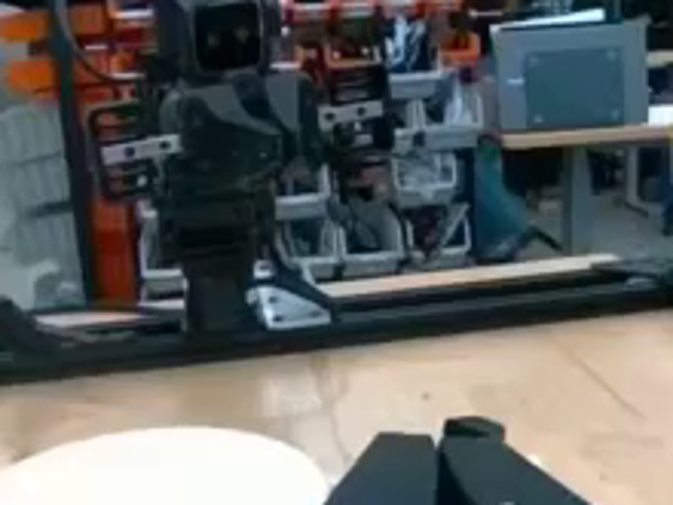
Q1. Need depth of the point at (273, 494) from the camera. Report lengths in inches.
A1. 19.7 inches

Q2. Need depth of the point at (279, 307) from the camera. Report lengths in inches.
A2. 30.3 inches

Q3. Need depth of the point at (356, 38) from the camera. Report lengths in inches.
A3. 88.2 inches

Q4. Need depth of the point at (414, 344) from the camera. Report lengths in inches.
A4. 29.2 inches

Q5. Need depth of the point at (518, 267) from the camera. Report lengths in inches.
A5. 34.4 inches

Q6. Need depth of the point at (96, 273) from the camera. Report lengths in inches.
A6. 97.3 inches

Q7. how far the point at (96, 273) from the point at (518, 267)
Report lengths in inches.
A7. 69.8 inches

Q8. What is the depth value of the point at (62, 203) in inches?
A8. 98.0 inches

